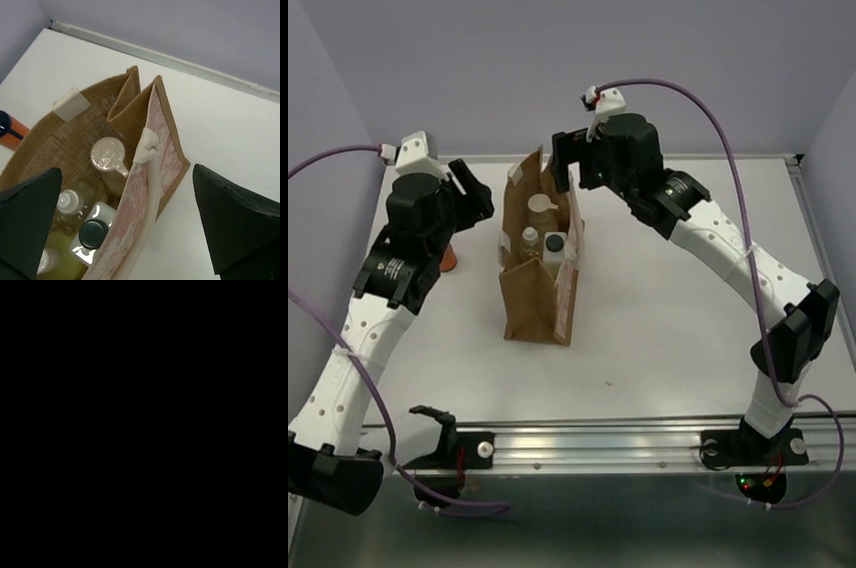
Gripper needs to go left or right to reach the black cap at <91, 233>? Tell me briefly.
Left!

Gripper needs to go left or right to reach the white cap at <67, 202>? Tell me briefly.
Left!

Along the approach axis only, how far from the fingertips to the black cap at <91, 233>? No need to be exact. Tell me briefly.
The black cap at <91, 233>: 1 cm.

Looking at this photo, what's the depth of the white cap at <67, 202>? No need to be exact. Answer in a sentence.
The depth is 28 cm.

